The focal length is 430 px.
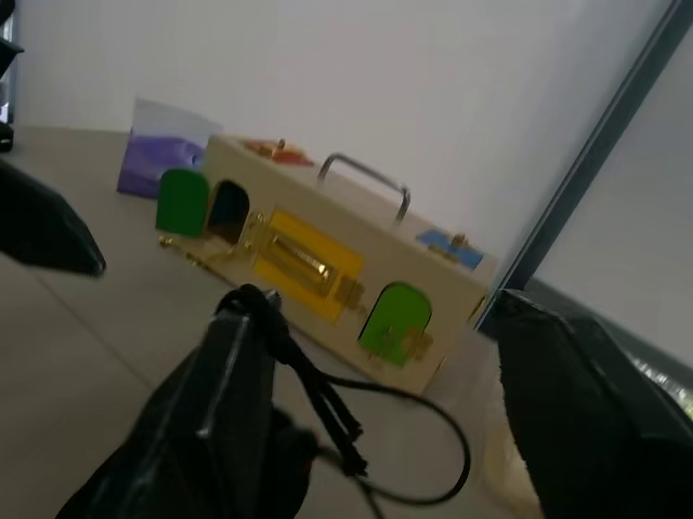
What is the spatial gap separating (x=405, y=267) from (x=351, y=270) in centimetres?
5.0

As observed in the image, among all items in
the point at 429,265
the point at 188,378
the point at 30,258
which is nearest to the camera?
the point at 188,378

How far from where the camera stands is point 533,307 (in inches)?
3.45

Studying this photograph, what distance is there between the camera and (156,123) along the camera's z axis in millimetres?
537

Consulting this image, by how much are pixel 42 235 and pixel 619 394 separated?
179mm

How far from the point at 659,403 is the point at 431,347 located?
313 millimetres

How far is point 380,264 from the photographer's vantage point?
1.227 feet

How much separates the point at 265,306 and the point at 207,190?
1.270ft

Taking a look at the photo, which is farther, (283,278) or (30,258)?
(283,278)

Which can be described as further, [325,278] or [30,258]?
[325,278]

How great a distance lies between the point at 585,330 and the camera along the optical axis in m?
0.08

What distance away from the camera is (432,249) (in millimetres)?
376

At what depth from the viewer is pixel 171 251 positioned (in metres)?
0.46

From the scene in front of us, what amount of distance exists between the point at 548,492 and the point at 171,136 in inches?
22.24

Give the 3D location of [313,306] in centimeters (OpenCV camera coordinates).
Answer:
(-2.5, 4.4, 40.9)

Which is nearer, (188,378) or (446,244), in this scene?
(188,378)

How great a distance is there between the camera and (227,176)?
0.43m

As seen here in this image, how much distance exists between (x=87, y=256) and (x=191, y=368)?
0.361ft

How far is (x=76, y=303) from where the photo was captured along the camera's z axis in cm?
33.3

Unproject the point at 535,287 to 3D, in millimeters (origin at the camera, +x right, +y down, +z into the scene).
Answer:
(312, 44, 685)

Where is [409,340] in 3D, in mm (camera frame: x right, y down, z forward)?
(61, 70, 375)

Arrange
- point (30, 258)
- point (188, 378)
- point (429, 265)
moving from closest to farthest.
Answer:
point (188, 378), point (30, 258), point (429, 265)

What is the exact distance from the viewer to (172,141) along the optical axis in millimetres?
541
